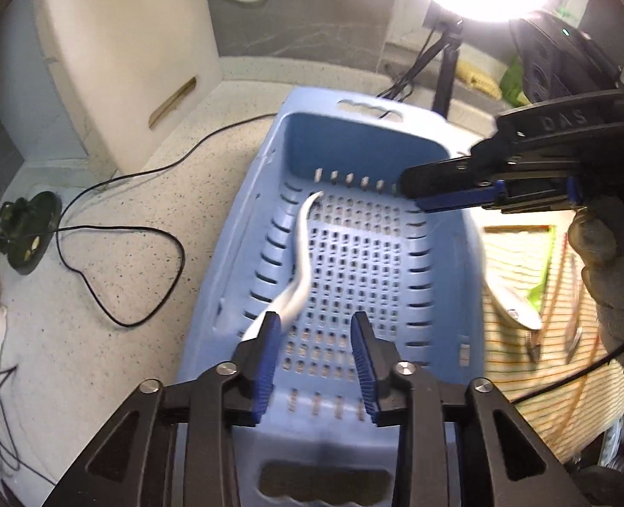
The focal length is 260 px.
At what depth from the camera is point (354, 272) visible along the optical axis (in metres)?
0.235

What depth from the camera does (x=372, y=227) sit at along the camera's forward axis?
260 millimetres

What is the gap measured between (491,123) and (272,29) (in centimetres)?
44.2

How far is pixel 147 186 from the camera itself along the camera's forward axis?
10.62 inches

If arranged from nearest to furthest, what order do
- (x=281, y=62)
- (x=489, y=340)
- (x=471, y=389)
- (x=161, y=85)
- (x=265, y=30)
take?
(x=471, y=389) < (x=489, y=340) < (x=161, y=85) < (x=265, y=30) < (x=281, y=62)

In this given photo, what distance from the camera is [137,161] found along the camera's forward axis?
0.888ft

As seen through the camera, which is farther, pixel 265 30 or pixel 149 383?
pixel 265 30

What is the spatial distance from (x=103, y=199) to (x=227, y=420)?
33.3cm

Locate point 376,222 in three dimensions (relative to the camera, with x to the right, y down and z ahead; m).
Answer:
(0.066, -0.031, 0.263)

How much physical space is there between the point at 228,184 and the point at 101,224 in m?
0.169

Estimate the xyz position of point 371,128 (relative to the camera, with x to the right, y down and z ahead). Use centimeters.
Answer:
(5.8, -12.3, 23.3)

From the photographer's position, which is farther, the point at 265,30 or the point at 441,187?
the point at 265,30

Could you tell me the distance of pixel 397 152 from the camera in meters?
0.249

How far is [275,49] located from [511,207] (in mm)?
442

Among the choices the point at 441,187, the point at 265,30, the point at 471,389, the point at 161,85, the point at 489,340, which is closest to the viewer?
the point at 471,389

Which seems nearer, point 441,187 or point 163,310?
point 441,187

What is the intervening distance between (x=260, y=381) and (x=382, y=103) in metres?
0.290

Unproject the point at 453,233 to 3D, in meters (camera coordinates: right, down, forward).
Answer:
(0.118, -0.017, 0.198)

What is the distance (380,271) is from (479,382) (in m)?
0.173

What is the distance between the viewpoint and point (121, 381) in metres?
0.171

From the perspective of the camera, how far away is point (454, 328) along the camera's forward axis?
0.167 meters

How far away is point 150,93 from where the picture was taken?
0.817ft

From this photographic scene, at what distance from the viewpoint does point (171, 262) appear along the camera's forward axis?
0.754 ft
